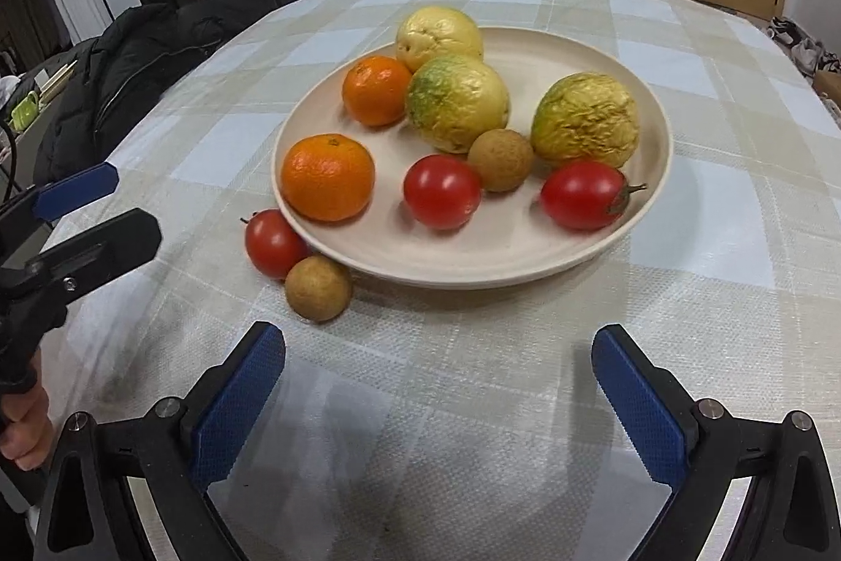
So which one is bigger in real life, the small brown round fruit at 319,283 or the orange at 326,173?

orange

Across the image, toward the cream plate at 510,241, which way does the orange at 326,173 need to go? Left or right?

right

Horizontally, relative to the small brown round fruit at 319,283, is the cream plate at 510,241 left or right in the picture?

right

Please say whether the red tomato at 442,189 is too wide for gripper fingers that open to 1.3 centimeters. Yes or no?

yes

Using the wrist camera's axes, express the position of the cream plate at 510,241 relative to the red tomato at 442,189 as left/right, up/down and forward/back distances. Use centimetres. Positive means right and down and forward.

[+2.7, +2.0, +1.0]

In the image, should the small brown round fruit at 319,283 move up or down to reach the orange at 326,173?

up

